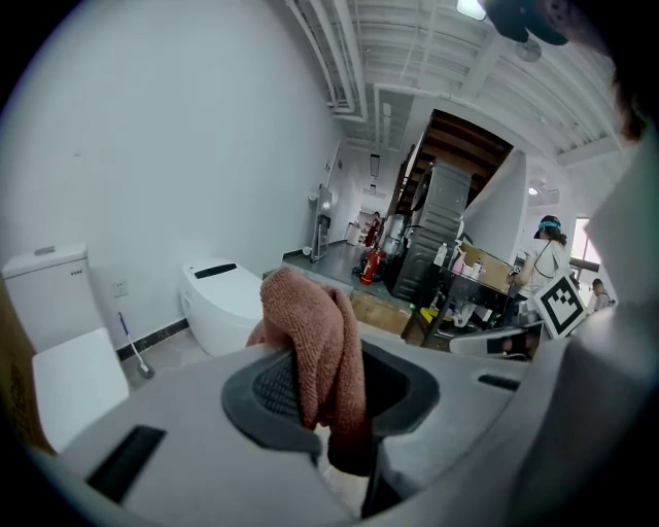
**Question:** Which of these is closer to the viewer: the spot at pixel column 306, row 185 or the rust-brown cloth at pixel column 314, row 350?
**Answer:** The rust-brown cloth at pixel column 314, row 350, I think.

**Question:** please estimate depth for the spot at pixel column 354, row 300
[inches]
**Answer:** Close to 63.8in.

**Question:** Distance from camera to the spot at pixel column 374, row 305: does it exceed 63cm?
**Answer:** Yes

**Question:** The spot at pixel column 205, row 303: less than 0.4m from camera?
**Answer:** No

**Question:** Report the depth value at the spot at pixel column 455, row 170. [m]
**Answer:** Roughly 1.296m from the viewpoint.

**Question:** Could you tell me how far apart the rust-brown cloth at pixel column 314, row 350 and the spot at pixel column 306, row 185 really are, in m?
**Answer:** Best guess: 2.140m.

